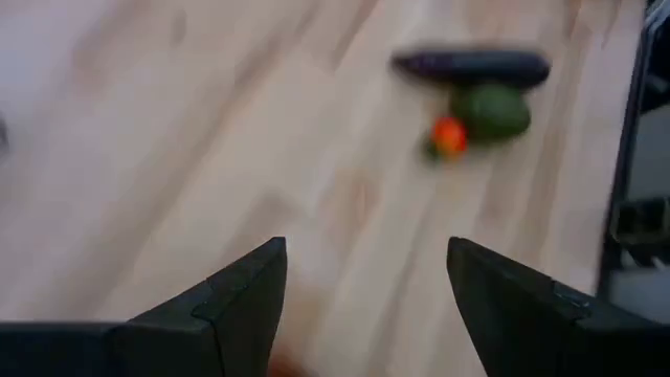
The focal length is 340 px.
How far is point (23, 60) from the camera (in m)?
0.242
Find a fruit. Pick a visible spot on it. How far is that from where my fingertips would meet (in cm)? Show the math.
Where the fingertips would meet: pixel (369, 250), depth: about 11.0 cm
Fruit: pixel (489, 106), depth: about 29.0 cm
Forward = object depth - fingertip depth = 29.0 - 11.0 = 18.0 cm
Right of the fingertips: about 12.0 cm
Down from the fingertips: about -9.2 cm
Straight-line distance = sqrt(forward^2 + right^2 + down^2) = sqrt(18.0^2 + 12.0^2 + (-9.2)^2) = 23.5 cm
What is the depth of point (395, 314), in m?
0.266
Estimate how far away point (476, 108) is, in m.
0.291
